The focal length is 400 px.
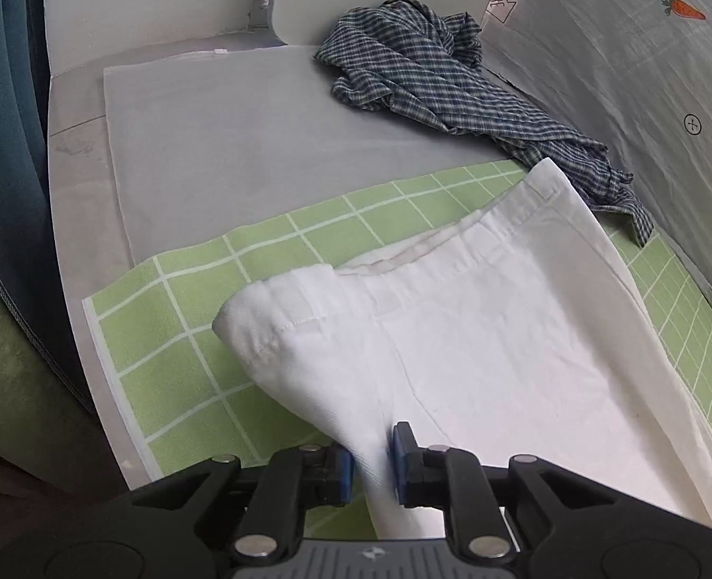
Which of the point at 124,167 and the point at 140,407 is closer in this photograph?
the point at 140,407

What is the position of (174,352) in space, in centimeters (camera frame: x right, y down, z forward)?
(-9.5, 3.1, 19.0)

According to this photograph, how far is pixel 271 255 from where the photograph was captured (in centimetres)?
24.3

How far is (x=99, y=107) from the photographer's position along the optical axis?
295 millimetres

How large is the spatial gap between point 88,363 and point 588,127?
0.673 meters

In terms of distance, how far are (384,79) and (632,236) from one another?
13.60 inches

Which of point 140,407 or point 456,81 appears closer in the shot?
point 140,407

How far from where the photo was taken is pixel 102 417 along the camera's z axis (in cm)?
16.5

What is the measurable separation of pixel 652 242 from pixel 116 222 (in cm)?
58.8

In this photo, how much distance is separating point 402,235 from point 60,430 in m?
0.434

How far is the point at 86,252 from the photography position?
0.700 ft

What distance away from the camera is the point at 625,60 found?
0.413m

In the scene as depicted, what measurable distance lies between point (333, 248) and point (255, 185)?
0.078 metres

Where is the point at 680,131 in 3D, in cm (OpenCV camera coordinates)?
(44.2, -24.0, 38.2)

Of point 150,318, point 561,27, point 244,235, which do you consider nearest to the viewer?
point 150,318

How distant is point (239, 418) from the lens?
0.180 meters

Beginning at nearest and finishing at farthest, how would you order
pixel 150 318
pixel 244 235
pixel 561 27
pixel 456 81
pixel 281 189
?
pixel 150 318 → pixel 244 235 → pixel 281 189 → pixel 456 81 → pixel 561 27

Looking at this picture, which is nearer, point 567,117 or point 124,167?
point 124,167

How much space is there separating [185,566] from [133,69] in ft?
1.537

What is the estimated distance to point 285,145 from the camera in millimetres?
309

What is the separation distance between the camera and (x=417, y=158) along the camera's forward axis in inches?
13.53

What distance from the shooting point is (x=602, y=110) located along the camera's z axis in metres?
0.477

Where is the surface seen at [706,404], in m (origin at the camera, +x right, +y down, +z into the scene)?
(0.382, 0.110, 0.292)
